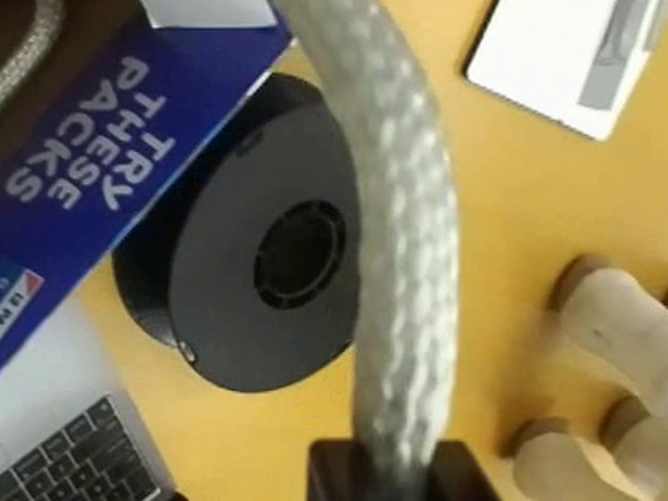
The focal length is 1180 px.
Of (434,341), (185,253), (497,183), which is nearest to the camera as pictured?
(434,341)

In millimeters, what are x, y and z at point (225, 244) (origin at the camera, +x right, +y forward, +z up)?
(-65, 698, 4)

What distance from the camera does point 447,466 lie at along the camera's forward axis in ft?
0.529

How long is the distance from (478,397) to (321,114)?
0.425m

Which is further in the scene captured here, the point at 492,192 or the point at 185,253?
the point at 492,192

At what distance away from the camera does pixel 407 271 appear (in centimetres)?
15.8

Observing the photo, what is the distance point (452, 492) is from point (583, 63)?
835mm

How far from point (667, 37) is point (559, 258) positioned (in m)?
0.197

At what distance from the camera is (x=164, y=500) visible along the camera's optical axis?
0.832 meters

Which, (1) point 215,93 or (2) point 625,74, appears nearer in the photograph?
(1) point 215,93

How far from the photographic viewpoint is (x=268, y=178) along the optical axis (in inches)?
27.55

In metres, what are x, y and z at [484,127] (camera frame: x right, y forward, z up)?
(0.110, 0.917, 0.091)

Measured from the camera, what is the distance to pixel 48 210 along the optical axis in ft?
1.501

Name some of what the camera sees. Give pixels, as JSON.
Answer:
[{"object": "braided white rope", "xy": [409, 208]}]

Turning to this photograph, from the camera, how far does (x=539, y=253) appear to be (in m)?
1.029

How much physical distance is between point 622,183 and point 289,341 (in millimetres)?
422

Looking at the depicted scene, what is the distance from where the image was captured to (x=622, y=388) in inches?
47.47

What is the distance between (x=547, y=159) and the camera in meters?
0.983
